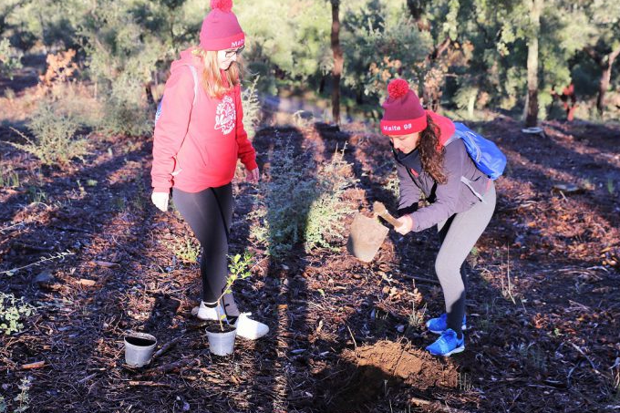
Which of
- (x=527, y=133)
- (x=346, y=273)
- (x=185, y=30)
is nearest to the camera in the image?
(x=346, y=273)

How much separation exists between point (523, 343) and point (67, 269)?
3.30 metres

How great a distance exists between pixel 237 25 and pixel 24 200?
378 centimetres

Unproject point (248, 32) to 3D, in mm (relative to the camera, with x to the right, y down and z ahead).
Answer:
(-3327, -9418, 28352)

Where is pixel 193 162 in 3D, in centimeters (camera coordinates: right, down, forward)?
(-63, -24, 283)

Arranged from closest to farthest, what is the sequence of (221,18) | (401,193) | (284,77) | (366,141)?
(221,18) → (401,193) → (366,141) → (284,77)

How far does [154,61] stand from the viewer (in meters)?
18.0

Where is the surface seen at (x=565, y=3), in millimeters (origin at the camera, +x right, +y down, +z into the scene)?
(10381, -8253, 21207)

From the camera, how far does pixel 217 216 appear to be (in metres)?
3.00

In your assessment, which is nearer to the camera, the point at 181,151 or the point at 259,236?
the point at 181,151

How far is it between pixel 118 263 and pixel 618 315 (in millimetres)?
3796

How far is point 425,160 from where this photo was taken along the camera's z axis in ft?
9.49

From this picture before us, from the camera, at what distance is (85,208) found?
17.7 ft

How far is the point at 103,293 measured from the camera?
364cm

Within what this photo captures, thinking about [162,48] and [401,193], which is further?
[162,48]

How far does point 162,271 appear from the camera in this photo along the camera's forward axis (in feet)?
13.6

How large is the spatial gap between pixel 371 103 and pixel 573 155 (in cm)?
2693

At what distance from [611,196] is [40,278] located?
648 centimetres

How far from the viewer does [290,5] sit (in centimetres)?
4147

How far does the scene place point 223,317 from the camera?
3119mm

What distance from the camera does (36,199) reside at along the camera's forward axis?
526 centimetres

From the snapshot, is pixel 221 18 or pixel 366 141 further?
pixel 366 141

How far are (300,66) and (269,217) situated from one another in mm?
32219
